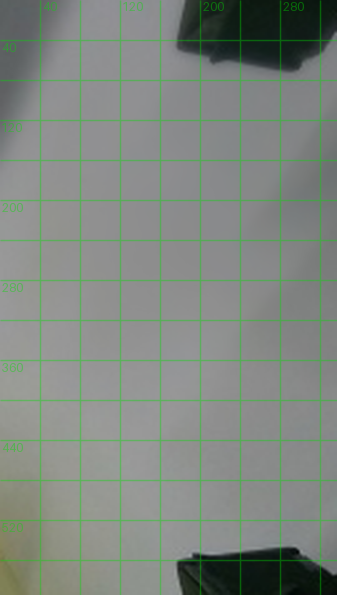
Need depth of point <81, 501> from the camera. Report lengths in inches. about 6.8 inches
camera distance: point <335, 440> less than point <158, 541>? yes
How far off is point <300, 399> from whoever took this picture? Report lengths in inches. about 5.3 inches
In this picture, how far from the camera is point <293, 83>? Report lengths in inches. about 5.3 inches
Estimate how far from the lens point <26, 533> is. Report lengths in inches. about 7.4 inches
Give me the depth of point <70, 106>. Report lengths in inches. about 6.6 inches
